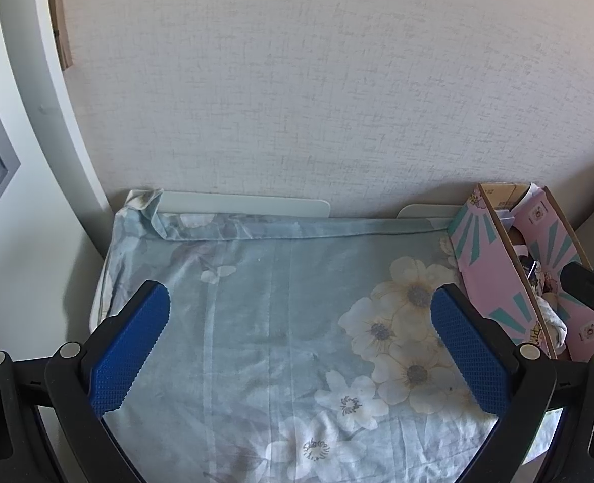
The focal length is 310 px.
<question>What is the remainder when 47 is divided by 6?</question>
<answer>The remainder is 5</answer>
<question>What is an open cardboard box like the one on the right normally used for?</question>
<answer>It is normally used for storing or carrying things.</answer>
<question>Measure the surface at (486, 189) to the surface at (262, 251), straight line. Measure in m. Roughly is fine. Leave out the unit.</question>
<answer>0.36</answer>
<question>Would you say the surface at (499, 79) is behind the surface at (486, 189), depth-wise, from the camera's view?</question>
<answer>no</answer>
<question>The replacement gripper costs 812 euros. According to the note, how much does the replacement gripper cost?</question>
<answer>812 euros</answer>
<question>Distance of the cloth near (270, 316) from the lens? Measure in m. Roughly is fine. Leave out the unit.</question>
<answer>0.40</answer>
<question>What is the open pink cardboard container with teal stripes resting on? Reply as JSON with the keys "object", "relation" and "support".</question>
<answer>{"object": "pink cardboard box", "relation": "on", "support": "floral cloth"}</answer>
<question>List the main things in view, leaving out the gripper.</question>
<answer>Floral cloth, pink cardboard box, textured wall</answer>
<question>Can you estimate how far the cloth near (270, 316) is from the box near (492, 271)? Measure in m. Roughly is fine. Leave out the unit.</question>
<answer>0.31</answer>
